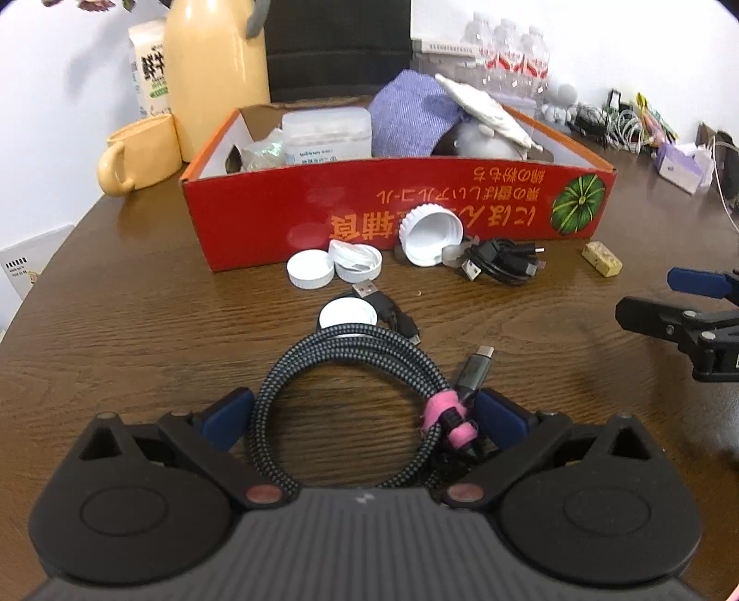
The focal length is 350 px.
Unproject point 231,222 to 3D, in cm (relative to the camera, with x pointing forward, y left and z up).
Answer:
(19.9, 8.4, 5.4)

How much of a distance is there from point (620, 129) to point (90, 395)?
99.2cm

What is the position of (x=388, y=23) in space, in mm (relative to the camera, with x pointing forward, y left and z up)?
(401, -33, 444)

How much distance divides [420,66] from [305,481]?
0.577 meters

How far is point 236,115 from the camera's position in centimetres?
31.3

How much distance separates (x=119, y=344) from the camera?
180 millimetres

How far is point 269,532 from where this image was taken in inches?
1.87

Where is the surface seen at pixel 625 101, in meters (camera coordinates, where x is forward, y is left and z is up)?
(0.585, -0.677, 0.543)

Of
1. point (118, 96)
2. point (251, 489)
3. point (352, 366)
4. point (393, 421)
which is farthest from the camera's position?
point (118, 96)

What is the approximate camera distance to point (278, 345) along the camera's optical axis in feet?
0.597

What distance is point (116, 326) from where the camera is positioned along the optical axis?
19.0 cm

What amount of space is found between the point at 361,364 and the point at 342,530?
4.86 inches

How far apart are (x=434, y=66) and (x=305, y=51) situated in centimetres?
20.7

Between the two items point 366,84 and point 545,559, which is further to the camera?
point 366,84

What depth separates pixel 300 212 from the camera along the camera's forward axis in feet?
0.667

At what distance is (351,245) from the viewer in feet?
0.722

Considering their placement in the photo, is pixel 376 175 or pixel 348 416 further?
pixel 376 175

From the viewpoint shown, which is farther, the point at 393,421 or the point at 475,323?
the point at 475,323

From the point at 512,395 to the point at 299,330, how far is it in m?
0.119

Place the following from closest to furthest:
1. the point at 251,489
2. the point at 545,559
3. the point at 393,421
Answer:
the point at 545,559 < the point at 251,489 < the point at 393,421

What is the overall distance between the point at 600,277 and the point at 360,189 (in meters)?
0.196

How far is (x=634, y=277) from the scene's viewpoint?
9.08 inches

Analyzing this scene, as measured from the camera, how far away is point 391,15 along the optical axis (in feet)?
1.280
